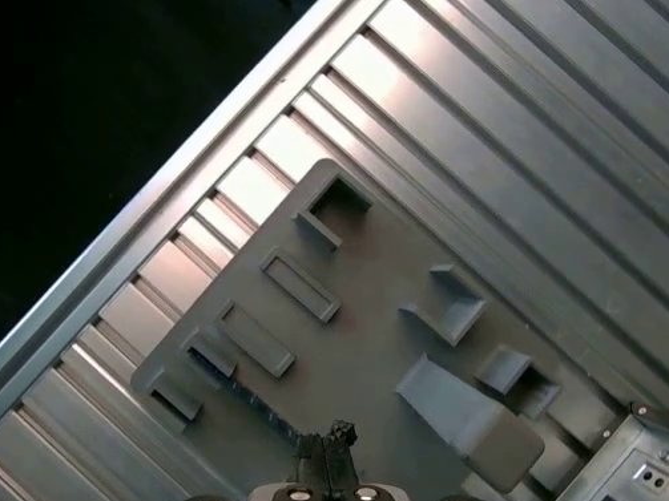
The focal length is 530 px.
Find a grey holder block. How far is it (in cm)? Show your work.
Location: (490, 436)
Opposite edges: (448, 441), (491, 398)
Apparent size = √((491 − 448)² + (441 − 398)²) = 61 px
Real size ≈ 2.7 cm
Distance from the camera = focal length × real size ÷ apparent size = 530 × 2.7 ÷ 61 = 23.5 cm
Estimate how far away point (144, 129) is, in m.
1.18
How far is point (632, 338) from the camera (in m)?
0.36
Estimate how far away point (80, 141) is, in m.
1.18
